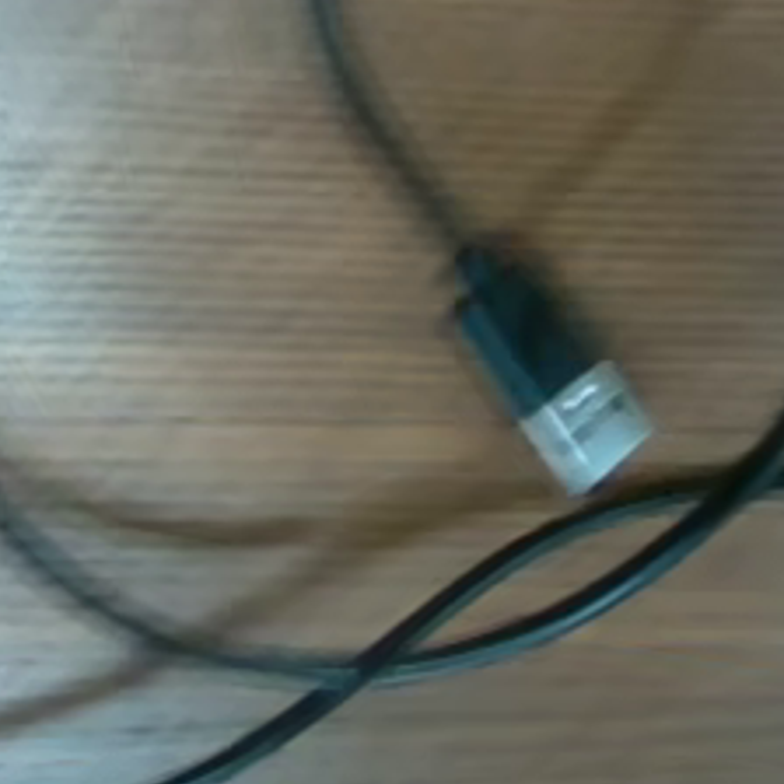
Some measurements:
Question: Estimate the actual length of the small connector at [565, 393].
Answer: 1.4 inches.

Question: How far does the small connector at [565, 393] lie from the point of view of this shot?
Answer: 5.8 inches.

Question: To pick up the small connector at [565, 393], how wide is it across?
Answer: 0.6 inches.

